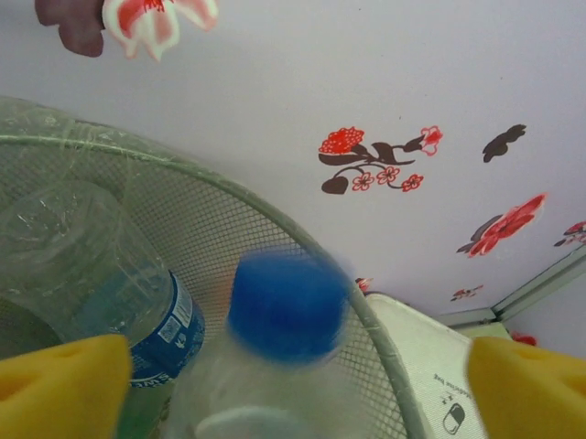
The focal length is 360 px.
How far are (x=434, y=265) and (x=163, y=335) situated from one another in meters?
0.38

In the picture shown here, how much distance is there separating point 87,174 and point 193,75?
0.251ft

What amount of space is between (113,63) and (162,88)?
25mm

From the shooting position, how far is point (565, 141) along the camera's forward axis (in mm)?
347

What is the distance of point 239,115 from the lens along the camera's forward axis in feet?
0.70

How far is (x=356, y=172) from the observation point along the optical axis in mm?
286

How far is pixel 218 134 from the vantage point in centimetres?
22.0

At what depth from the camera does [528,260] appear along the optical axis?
57.7 cm

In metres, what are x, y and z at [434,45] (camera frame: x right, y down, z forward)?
(0.087, -0.107, 0.220)

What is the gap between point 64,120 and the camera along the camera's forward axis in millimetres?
177

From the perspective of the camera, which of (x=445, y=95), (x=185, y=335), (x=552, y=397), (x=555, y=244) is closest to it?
(x=552, y=397)

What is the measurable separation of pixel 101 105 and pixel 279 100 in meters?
0.10

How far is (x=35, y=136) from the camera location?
166 mm

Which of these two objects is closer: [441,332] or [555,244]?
[441,332]

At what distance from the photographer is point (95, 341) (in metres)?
0.09

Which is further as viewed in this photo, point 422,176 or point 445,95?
point 422,176

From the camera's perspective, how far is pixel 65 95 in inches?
6.90

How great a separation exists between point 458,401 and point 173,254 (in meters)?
0.36

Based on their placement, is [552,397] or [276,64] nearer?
[552,397]

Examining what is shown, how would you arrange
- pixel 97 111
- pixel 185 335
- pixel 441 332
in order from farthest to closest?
pixel 441 332
pixel 185 335
pixel 97 111

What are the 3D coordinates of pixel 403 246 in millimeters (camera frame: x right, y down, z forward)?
(124, 31, 404)

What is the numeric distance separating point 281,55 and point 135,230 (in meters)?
0.13

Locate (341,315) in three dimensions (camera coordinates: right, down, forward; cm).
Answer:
(2.4, 4.8, 17.9)
